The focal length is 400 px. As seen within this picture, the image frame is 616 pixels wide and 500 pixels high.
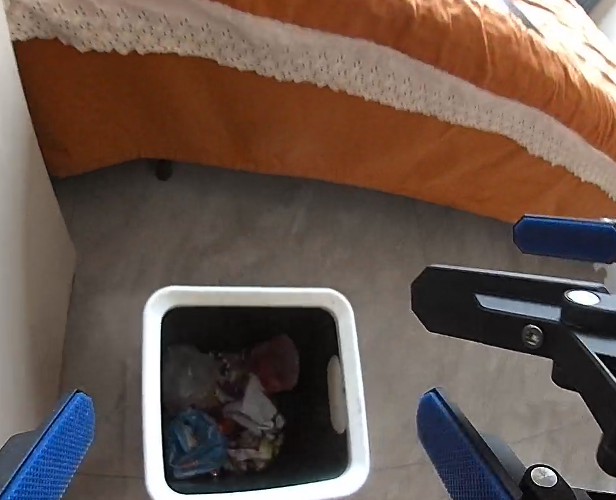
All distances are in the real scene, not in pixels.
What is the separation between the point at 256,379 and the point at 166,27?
47.4cm

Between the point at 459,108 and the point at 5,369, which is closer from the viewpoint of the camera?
the point at 5,369

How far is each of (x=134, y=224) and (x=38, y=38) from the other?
405 mm

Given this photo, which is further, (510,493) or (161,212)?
(161,212)

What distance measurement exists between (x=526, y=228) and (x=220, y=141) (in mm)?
490

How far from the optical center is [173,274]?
0.66 m

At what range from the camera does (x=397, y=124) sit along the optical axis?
0.56 metres

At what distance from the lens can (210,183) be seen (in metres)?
0.77

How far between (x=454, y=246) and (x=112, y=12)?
84.7 centimetres

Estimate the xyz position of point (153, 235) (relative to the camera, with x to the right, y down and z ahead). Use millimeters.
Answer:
(-276, -29, 680)

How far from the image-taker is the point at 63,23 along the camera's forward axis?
12.43 inches

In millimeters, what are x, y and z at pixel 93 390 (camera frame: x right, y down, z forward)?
(-331, 217, 531)

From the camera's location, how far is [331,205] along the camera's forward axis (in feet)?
2.77

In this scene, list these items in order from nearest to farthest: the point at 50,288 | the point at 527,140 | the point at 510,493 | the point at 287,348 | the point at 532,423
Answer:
the point at 510,493 → the point at 50,288 → the point at 287,348 → the point at 527,140 → the point at 532,423

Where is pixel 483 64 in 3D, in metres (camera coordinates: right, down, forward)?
(0.240, -0.248, 0.455)

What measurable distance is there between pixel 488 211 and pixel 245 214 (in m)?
0.51

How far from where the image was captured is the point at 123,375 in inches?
22.04

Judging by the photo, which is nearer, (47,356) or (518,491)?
(518,491)

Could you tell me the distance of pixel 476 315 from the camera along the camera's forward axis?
0.09m

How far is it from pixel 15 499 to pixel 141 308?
1.994ft

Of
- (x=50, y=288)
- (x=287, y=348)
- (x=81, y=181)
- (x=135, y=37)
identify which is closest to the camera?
(x=135, y=37)

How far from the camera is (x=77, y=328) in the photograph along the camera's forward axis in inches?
22.14

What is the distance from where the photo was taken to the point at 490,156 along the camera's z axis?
24.62 inches
